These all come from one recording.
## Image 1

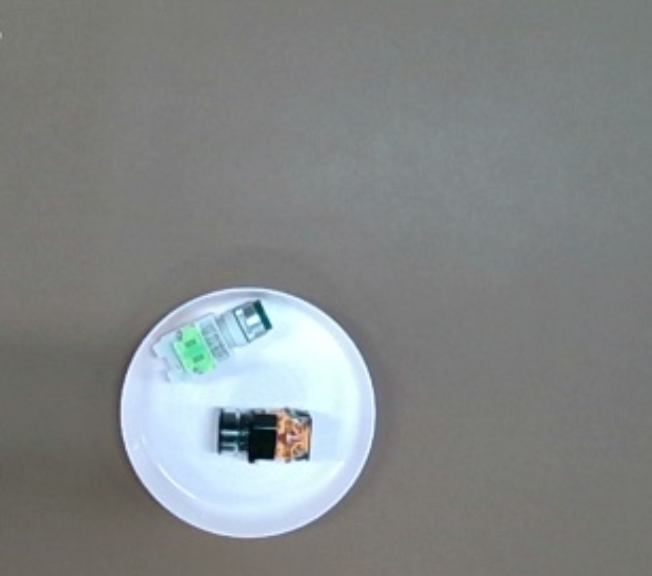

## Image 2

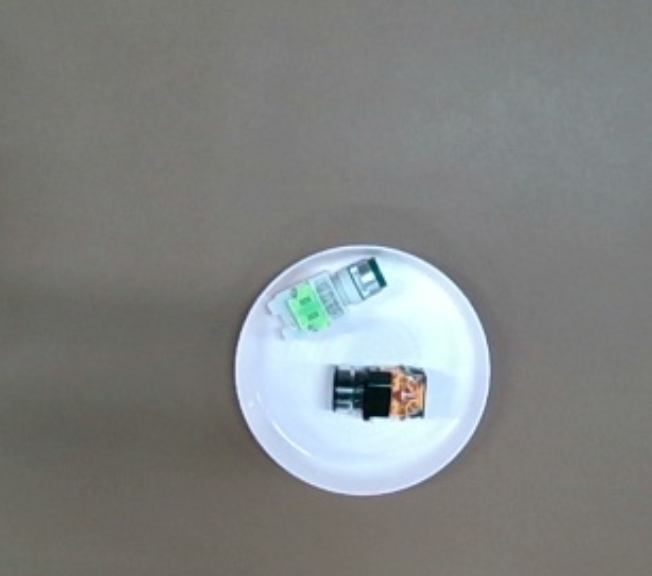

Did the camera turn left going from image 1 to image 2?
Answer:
yes
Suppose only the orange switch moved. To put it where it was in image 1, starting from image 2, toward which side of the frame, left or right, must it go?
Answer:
left
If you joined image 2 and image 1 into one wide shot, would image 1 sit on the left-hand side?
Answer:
no
